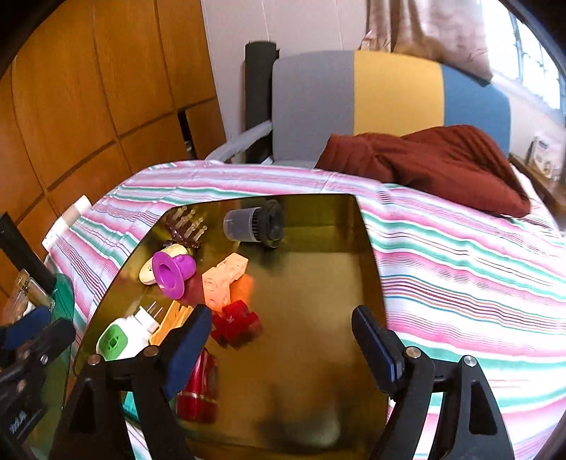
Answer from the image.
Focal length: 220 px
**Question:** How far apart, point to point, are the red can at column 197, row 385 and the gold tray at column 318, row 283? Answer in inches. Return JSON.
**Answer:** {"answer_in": 6.1}

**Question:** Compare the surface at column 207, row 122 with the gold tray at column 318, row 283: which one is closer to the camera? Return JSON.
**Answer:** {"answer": "gold tray at column 318, row 283"}

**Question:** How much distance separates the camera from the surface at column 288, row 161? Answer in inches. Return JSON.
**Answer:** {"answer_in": 37.6}

